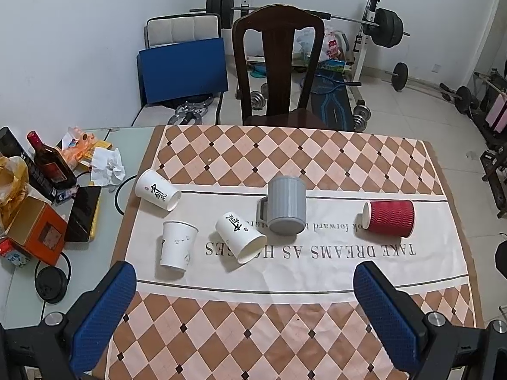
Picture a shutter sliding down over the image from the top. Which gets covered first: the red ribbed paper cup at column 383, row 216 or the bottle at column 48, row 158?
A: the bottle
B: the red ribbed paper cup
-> A
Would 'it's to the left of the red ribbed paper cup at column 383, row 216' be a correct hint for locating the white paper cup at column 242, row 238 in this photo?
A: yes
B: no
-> A
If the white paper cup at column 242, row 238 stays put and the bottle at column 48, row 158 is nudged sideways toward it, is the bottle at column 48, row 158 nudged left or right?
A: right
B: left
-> A
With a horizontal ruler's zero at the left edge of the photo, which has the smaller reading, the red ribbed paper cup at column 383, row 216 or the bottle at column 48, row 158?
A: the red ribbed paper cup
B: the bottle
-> B
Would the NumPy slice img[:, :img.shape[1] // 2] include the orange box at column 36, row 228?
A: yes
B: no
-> A
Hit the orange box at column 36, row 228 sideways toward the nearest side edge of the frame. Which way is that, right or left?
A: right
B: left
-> B
